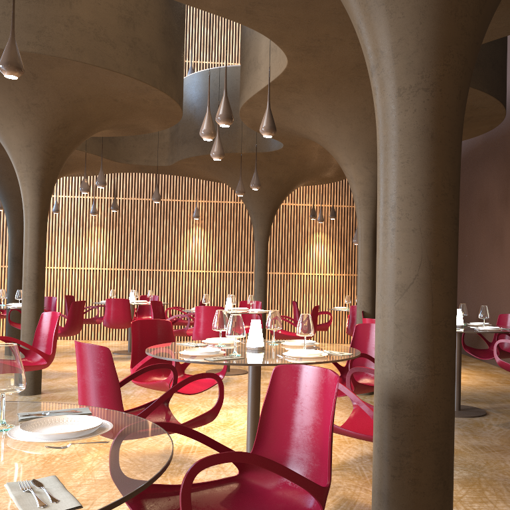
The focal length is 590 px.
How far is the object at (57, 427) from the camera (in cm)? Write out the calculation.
Edge pixels: (19, 426), (104, 421)
Real size ≈ 29.2 cm
Size in the image = sqrt((104 - 19)^2 + (426 - 421)^2) = 85 px
Distance = focal length * real size / size in the image = 590 * 29.2 / 85 = 202.7 cm
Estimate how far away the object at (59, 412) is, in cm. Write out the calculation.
Edge pixels: (18, 417), (90, 410)
Real size ≈ 28.1 cm
Size in the image = sqrt((90 - 18)^2 + (417 - 410)^2) = 72 px
Distance = focal length * real size / size in the image = 590 * 28.1 / 72 = 230.3 cm
